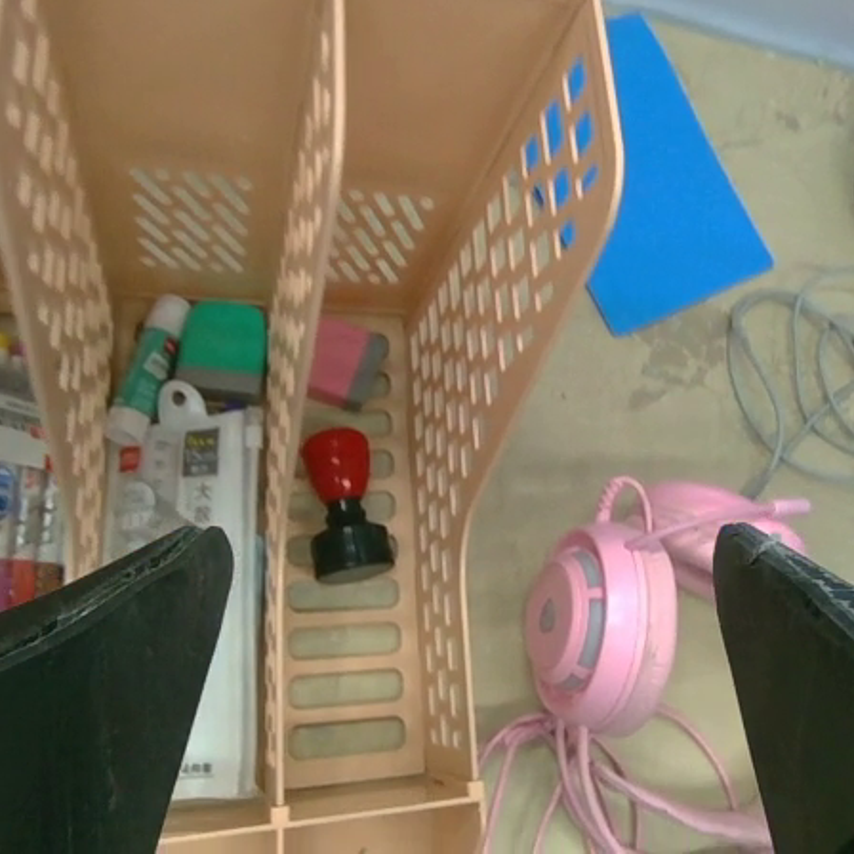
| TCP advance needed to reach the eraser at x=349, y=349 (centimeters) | 24.6 |
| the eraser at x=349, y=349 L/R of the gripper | left |
